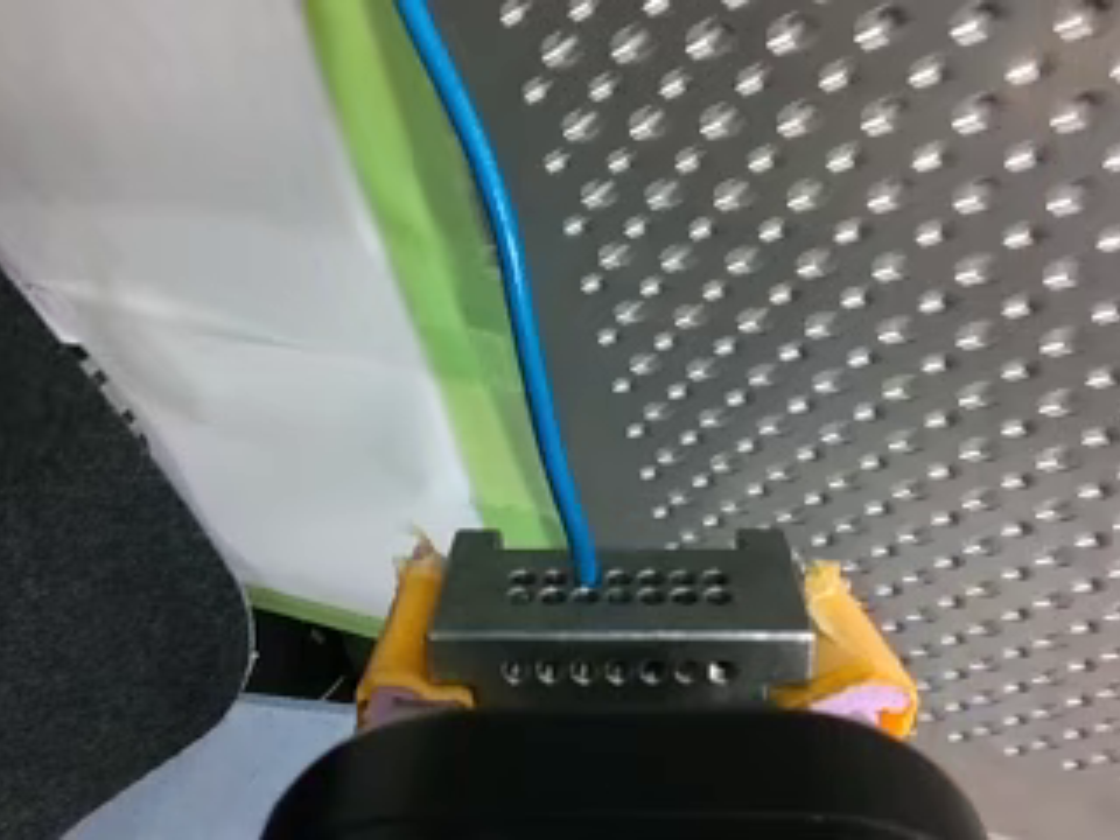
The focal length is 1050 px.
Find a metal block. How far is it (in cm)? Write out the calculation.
Position in the image: (684, 635)
Edges: (435, 619), (806, 619)
Size in pixels = 806 − 435 = 371 px
Real size ≈ 4.0 cm
Depth = focal length × real size ÷ size in pixels = 1050 × 4.0 ÷ 371 = 11.3 cm
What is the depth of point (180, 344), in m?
0.477
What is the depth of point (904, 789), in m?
0.080
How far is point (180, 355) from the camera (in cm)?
48.4
